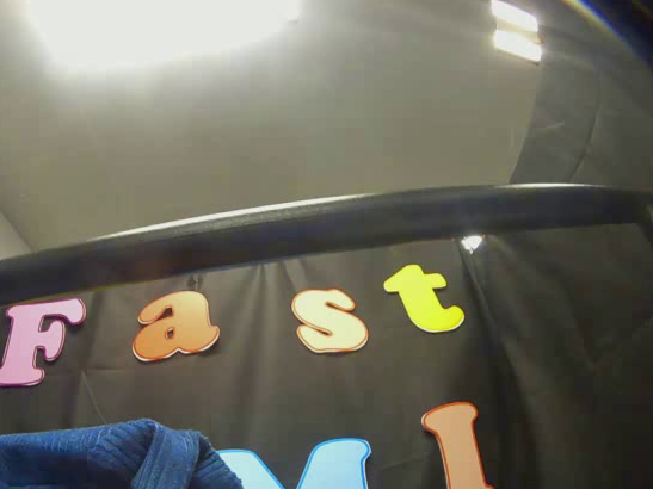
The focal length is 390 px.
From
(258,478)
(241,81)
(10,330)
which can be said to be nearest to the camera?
(258,478)

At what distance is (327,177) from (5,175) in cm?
207.0

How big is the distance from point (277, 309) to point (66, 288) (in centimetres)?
88.4

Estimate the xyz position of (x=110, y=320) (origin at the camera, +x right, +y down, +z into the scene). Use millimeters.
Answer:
(-554, 218, 860)

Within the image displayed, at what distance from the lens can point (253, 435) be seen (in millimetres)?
654

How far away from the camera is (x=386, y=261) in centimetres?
116.6

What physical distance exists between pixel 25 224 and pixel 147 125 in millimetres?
1262

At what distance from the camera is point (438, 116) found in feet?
7.652

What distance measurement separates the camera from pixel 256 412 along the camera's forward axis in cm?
70.2

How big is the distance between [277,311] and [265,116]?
1514 millimetres

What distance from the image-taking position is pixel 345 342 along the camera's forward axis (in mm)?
885

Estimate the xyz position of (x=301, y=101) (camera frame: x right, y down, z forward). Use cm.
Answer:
(-6.1, -89.9, 204.7)

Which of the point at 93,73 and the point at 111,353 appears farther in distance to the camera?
the point at 93,73

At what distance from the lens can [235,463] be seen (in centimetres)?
59.7

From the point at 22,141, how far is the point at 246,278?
68.12 inches

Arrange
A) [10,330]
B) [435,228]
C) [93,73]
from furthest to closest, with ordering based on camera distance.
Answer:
1. [93,73]
2. [10,330]
3. [435,228]

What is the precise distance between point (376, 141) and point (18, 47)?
6.836ft

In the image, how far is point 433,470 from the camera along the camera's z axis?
2.036ft

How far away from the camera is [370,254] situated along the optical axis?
1.194 metres

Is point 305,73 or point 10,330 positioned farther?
point 305,73

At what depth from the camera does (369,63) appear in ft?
6.365

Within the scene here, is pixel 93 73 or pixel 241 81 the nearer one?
pixel 93 73

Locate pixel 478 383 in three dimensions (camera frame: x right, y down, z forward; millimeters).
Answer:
(385, 320, 804)
